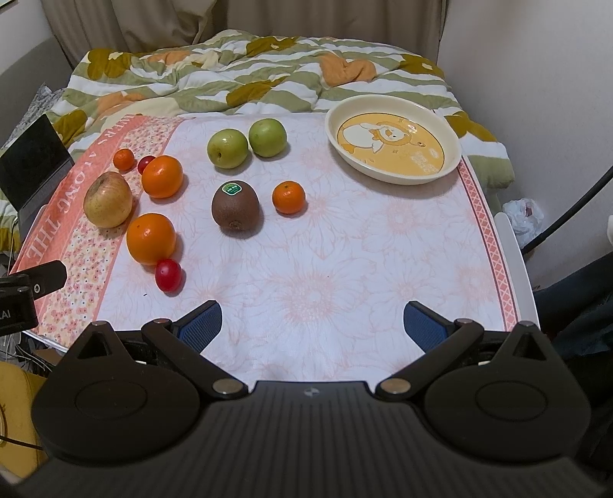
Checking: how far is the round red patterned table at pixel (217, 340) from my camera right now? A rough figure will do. can't see any round red patterned table
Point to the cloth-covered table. (345, 276)
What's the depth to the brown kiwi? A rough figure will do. 29 centimetres
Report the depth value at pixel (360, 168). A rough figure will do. 34 centimetres
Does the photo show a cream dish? yes
